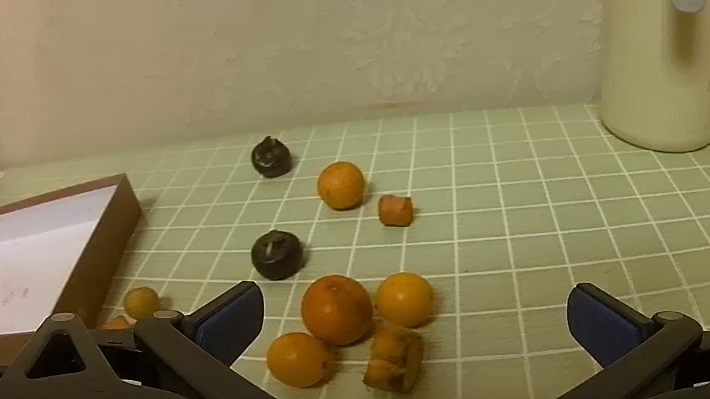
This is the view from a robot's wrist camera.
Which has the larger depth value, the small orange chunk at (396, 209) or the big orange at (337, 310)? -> small orange chunk
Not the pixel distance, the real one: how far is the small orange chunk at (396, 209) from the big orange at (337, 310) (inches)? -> 4.4
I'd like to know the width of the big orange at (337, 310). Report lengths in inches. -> 1.7
